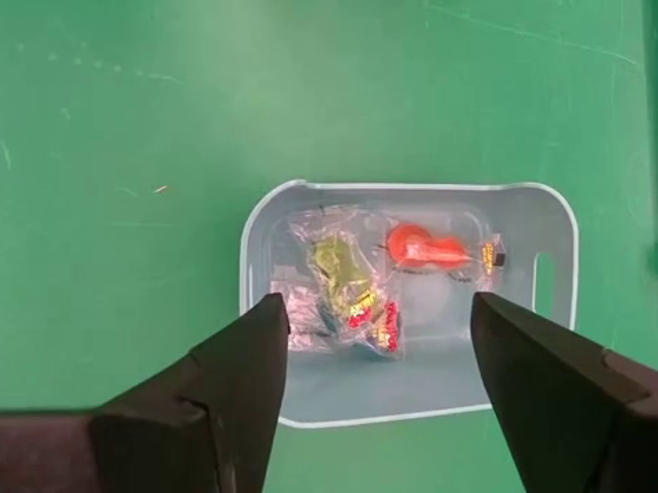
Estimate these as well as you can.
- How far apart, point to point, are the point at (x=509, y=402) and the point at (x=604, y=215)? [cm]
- 24.3 cm
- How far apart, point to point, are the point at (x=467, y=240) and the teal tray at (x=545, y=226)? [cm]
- 4.3 cm
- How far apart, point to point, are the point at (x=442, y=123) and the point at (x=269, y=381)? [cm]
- 20.6 cm
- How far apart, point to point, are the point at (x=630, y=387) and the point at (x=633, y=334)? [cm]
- 28.5 cm
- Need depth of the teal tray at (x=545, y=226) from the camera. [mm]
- 218 mm
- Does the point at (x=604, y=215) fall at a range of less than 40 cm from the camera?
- Yes
